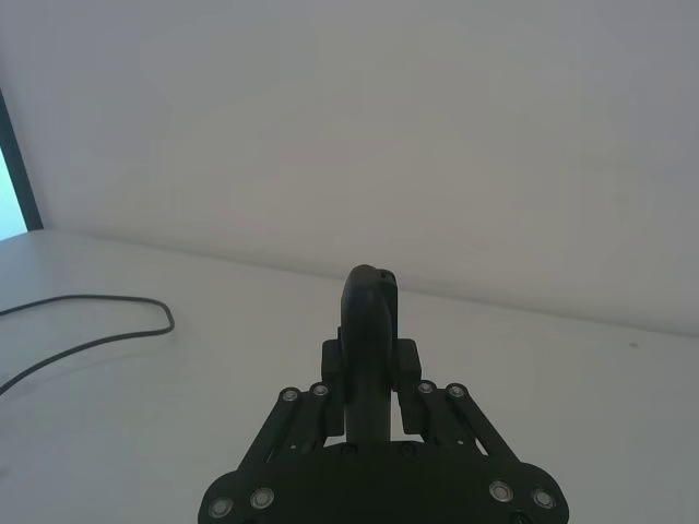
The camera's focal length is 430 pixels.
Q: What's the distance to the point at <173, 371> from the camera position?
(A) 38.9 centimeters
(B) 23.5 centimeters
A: A
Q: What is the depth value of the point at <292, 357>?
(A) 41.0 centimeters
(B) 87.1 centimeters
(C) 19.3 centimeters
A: A
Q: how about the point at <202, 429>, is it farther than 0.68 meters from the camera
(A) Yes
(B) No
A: B
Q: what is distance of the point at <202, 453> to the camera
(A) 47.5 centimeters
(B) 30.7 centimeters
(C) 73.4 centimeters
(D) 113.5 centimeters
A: B
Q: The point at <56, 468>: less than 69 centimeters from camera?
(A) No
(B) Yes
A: B
